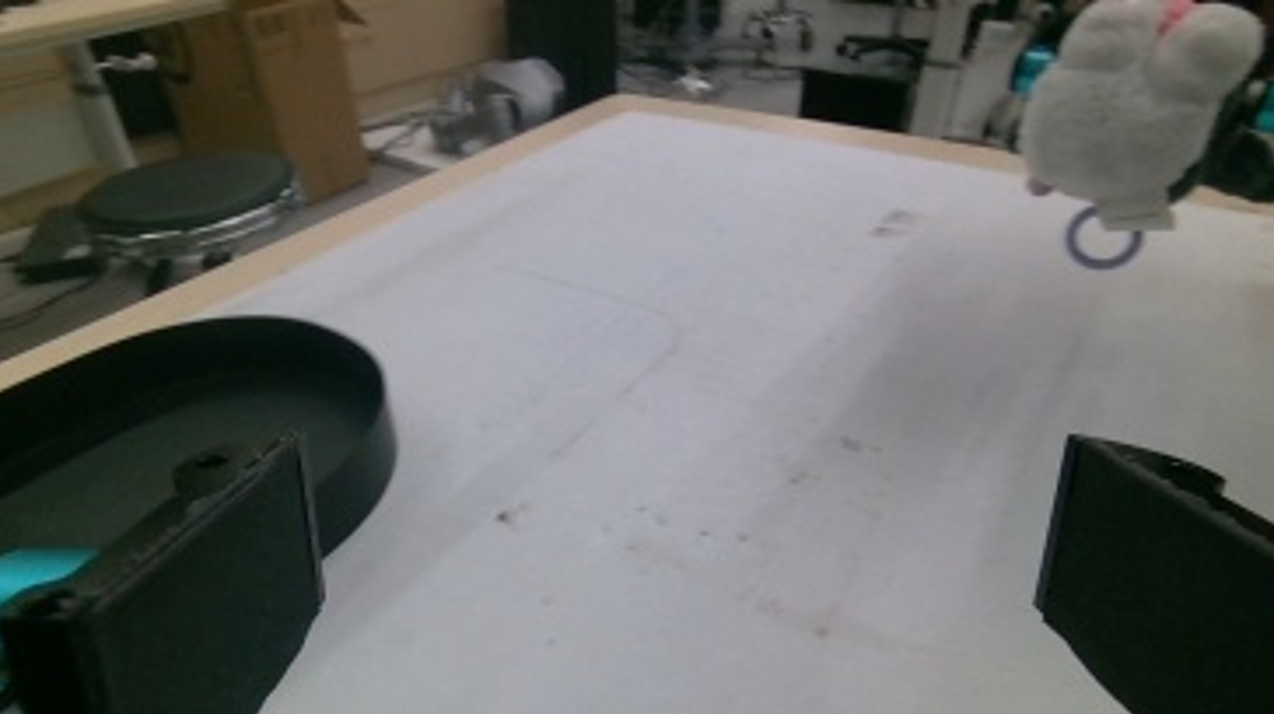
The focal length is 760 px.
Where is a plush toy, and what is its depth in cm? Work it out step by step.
Location: (1139, 78)
Edge pixels: (1057, 59), (1209, 138)
Span in the image = √((1209 − 1057)² + (138 − 59)²) = 171 px
Real span ≈ 4.5 cm
Distance = focal length × real span ÷ span in the image = 760 × 4.5 ÷ 171 = 20.0 cm
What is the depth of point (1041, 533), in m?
0.275
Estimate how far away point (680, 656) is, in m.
0.236
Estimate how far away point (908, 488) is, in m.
0.295
